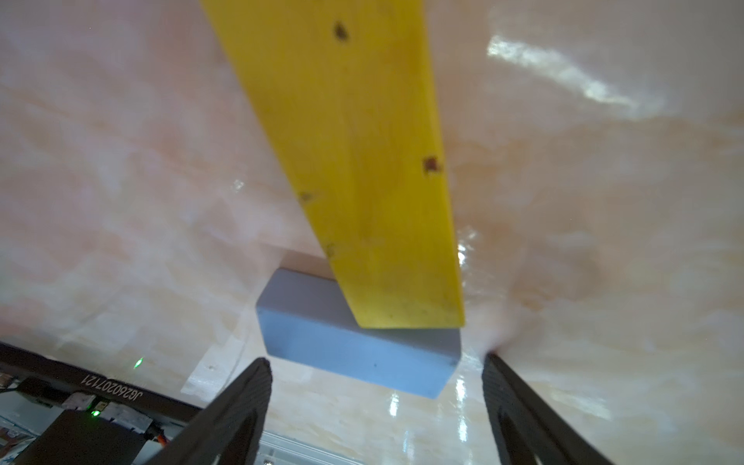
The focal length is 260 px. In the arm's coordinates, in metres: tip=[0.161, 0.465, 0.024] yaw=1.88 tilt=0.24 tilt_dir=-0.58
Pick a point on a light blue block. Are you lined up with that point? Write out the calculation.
Light blue block: pixel (314, 334)
Going straight down, the gripper lands at: (373, 376)
Offset right in the picture ≈ -0.018 m
Offset up in the picture ≈ 0.023 m
Picture right, in the arm's axes = (cos(yaw), sin(yaw)) = (cos(1.88), sin(1.88)) = (-0.304, 0.953)
Picture up, in the arm's axes = (-sin(yaw), cos(yaw)) = (-0.953, -0.304)
Move = offset right * picture right + offset up * picture up = -0.018 * (-0.304, 0.953) + 0.023 * (-0.953, -0.304) = (-0.016, -0.024) m
Goal = tip + move = (0.161, 0.465) + (-0.016, -0.024) = (0.145, 0.441) m
Distance to move = sqrt((-0.016)^2 + (-0.024)^2) = 0.029 m
Lined up (within 0.02 m)? 0.029 >= 0.02, so no
